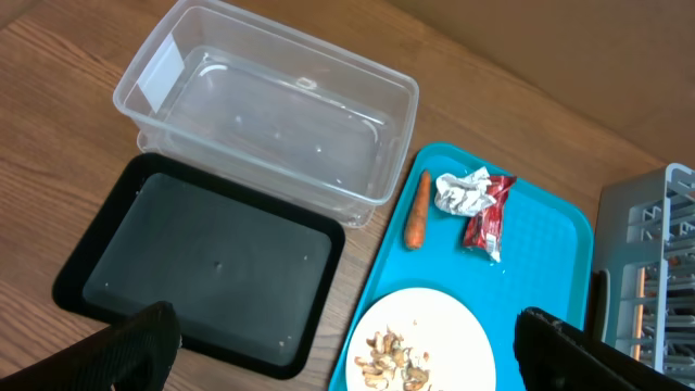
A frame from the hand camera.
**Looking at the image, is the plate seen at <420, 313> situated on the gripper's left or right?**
right

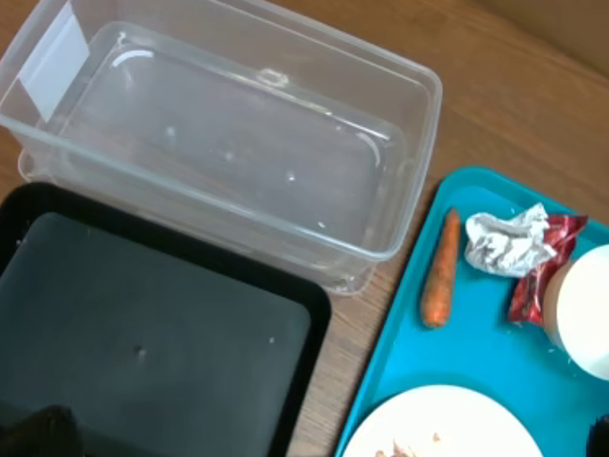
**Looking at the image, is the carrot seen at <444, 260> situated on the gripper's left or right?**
right

